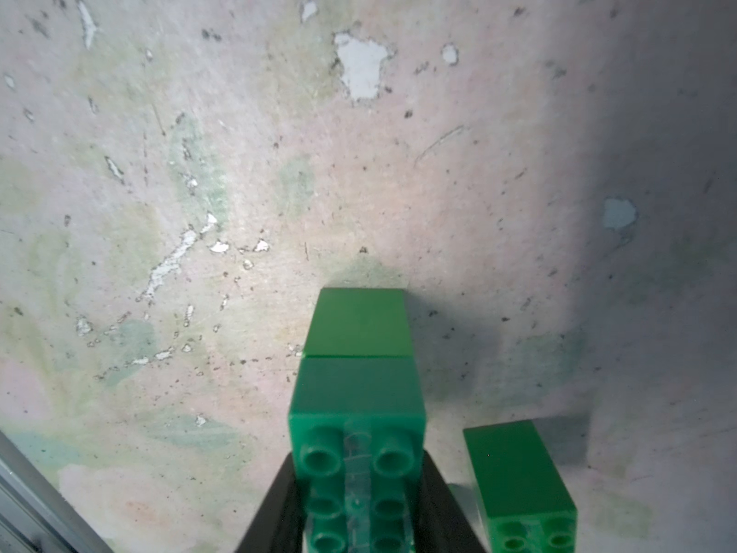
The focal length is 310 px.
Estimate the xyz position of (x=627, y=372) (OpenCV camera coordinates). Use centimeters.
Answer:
(10.7, 3.7, 13.5)

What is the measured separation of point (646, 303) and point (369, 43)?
129mm

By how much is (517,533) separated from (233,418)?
0.129m

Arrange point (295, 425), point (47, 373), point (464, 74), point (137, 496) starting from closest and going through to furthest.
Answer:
point (295, 425) → point (464, 74) → point (47, 373) → point (137, 496)

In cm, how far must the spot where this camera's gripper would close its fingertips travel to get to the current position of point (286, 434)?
7.5

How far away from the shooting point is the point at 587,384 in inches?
5.42

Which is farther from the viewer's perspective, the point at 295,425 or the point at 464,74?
the point at 464,74

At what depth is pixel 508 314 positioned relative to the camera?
0.409 ft

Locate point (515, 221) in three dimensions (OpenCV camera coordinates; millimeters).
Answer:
(50, -17, 110)

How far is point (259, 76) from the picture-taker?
0.306 feet

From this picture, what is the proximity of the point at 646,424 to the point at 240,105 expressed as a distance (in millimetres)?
206

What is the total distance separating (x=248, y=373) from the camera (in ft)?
0.457

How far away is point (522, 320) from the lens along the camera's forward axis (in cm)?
12.6

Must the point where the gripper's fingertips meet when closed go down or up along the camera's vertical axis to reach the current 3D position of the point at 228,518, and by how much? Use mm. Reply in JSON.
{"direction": "down", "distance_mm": 89}

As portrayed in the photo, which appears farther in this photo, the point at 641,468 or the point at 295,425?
the point at 641,468

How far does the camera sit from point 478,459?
0.136m

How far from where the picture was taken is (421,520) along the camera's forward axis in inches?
2.98

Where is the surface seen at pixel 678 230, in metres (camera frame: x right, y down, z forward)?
(0.103, -0.014, 0.111)

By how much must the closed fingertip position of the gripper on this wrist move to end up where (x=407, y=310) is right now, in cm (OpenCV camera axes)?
(2.0, -4.0, 3.1)

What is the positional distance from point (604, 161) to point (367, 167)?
0.074m

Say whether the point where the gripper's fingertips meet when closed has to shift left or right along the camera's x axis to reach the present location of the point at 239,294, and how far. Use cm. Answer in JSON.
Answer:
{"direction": "left", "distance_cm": 4.7}

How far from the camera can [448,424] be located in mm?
149

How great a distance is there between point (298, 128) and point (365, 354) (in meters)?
0.069

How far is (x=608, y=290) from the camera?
120 millimetres

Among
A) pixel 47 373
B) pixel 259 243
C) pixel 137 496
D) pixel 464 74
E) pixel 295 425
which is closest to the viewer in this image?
pixel 295 425

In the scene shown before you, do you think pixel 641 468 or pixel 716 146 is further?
pixel 641 468

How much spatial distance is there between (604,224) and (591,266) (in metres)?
0.014
